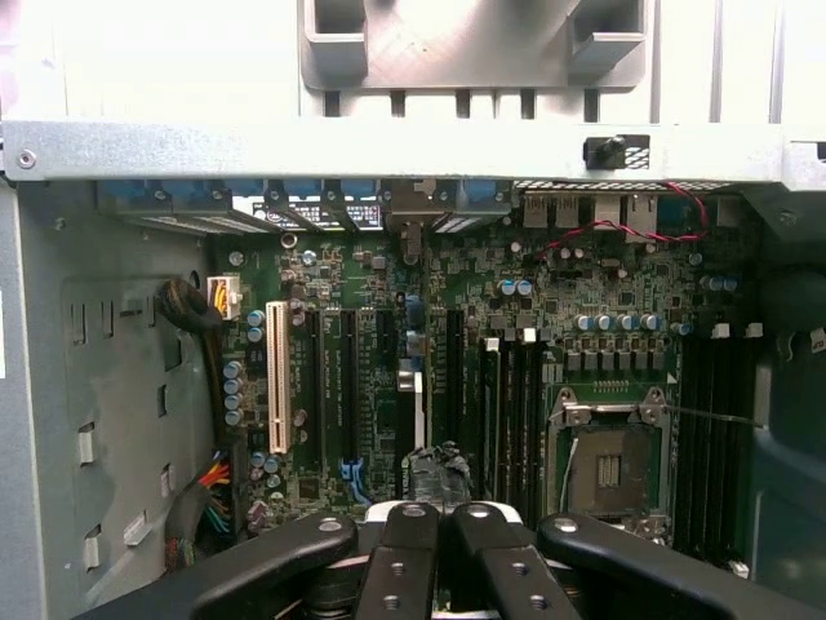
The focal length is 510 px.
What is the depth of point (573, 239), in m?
0.295
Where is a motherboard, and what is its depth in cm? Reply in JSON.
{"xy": [497, 361], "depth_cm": 26.9}
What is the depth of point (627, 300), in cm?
30.0
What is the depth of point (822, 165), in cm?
16.4
